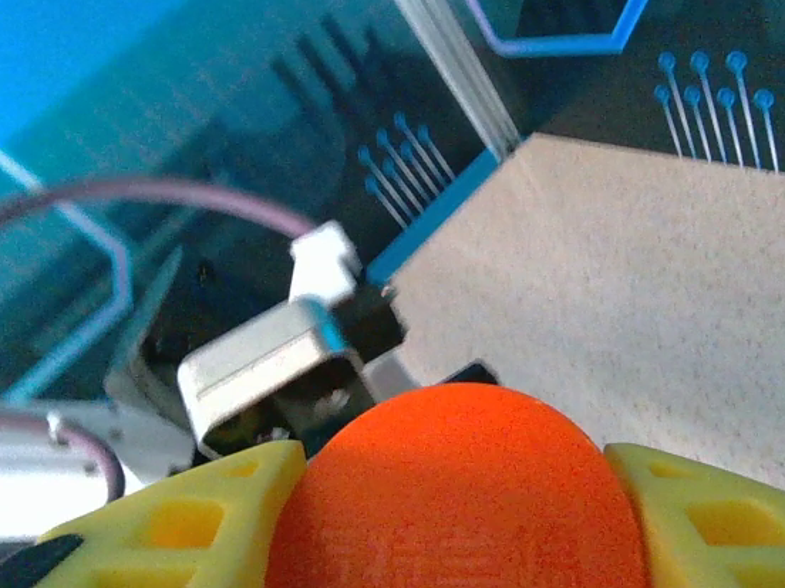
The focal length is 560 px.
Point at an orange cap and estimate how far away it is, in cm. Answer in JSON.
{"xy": [461, 492], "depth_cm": 7.2}
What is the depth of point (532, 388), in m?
0.53
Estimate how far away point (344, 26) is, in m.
0.72
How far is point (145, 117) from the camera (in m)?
0.63
